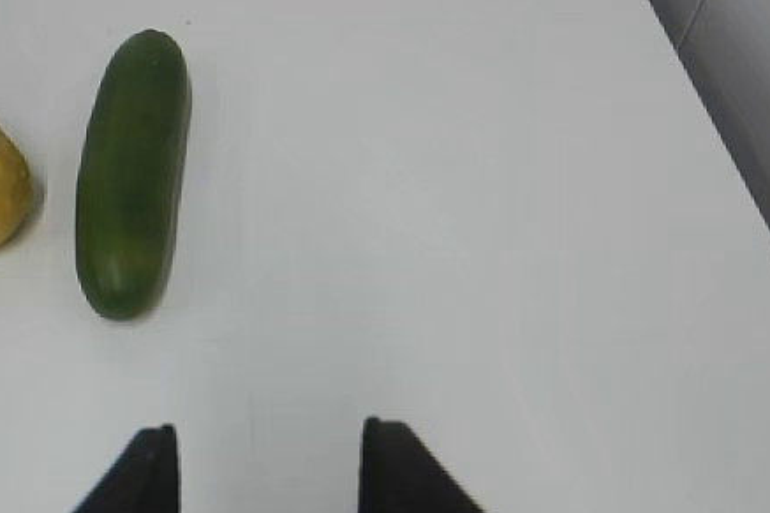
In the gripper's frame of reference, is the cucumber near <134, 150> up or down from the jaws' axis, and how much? Down 2.8 centimeters.
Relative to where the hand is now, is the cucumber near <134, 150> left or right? left
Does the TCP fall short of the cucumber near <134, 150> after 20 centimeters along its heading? Yes.
